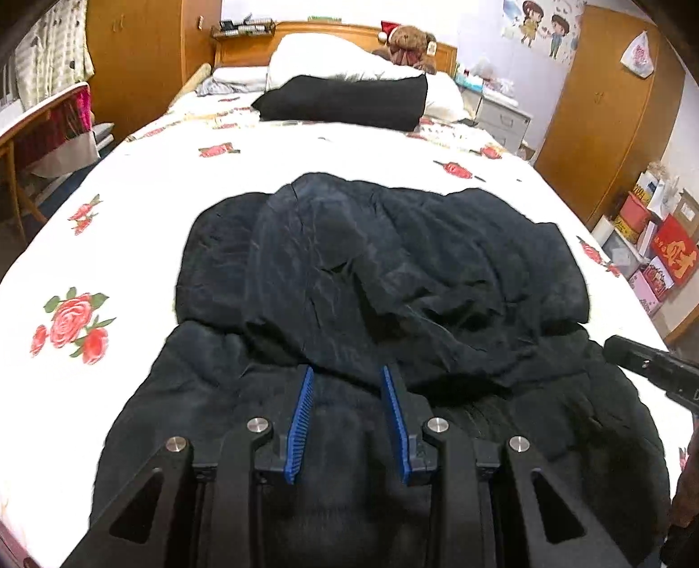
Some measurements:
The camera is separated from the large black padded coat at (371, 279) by 0.189 meters.
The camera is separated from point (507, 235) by 0.246 meters.
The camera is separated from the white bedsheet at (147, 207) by 0.379 meters.
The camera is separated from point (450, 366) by 0.160 meters.
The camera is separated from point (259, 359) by 0.186 meters.
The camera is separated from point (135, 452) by 0.104 meters.
